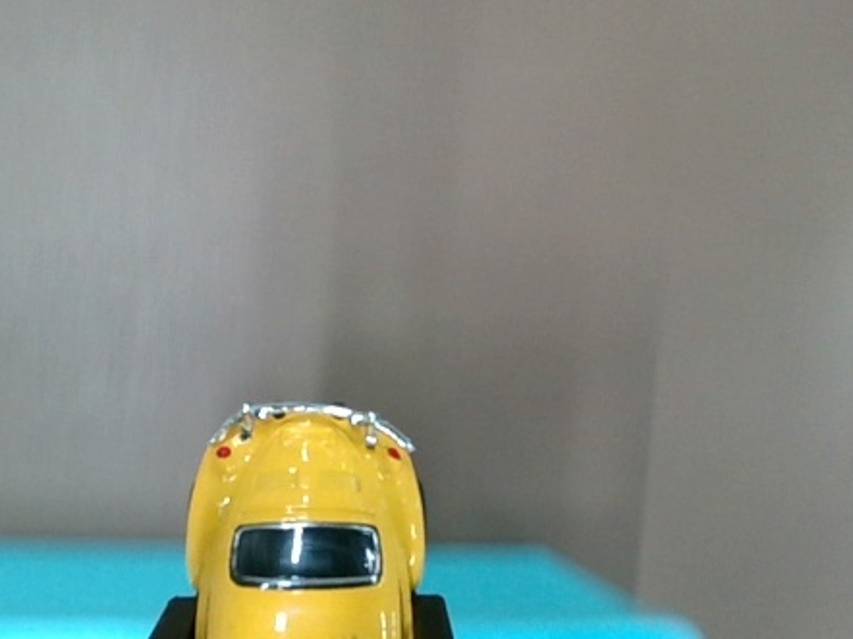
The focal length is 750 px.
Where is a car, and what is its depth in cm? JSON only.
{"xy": [303, 514], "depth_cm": 12.6}
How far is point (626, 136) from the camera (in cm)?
31.4
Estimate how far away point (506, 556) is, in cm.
32.0
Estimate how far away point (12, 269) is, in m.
0.285
